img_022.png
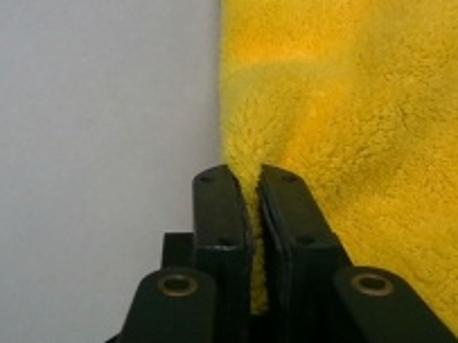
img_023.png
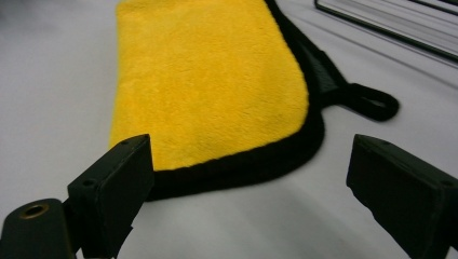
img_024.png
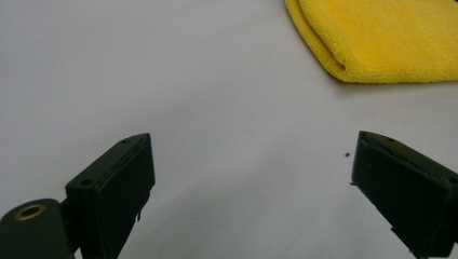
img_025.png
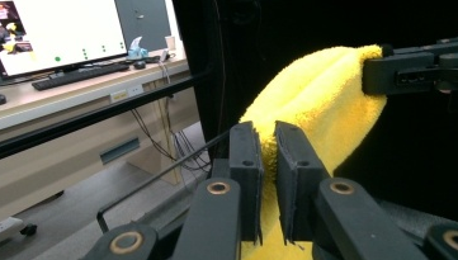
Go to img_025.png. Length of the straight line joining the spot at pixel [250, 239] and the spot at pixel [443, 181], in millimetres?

~1290 mm

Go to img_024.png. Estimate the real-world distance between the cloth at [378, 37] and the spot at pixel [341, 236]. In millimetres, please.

They're about 178 mm apart.

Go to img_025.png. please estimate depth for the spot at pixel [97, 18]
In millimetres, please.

Roughly 1488 mm.

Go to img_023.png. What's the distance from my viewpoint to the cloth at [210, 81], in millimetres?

Looks like 175 mm.

